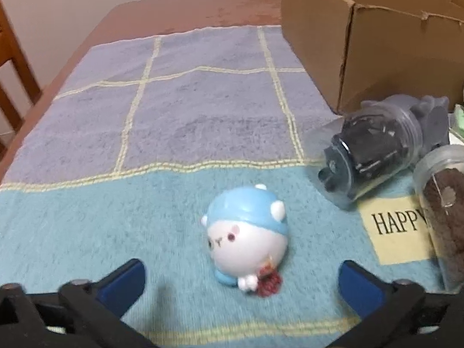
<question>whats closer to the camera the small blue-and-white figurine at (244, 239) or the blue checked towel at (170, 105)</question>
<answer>The small blue-and-white figurine</answer>
